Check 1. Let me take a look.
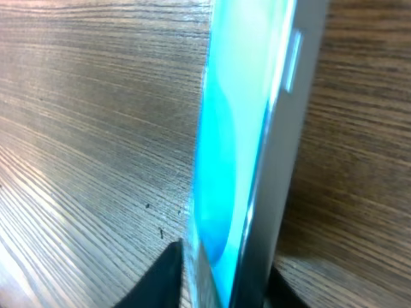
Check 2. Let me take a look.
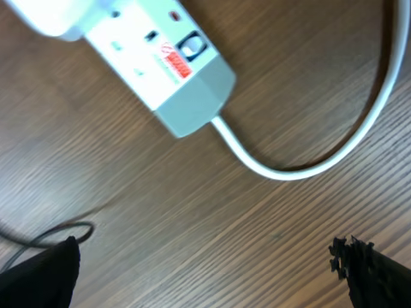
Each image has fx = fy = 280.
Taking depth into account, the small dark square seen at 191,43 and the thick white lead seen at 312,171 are 152 millimeters apart.
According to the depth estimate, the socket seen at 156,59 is 201 millimeters from the camera.
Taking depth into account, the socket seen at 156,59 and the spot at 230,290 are 230 millimeters apart.
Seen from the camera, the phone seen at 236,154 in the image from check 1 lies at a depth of 81 millimeters.
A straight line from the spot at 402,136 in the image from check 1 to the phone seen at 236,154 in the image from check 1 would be 49 millimeters long.
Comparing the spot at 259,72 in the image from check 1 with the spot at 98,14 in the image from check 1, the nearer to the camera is the spot at 259,72 in the image from check 1.
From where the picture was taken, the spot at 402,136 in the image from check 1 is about 79 millimeters away.
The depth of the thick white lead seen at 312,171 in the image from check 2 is 249 millimeters.
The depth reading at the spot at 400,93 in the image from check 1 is 78 millimeters.
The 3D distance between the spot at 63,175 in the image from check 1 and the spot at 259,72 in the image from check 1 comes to 179 millimeters.
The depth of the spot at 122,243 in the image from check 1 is 172 millimeters.
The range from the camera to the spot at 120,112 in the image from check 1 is 155 millimeters.
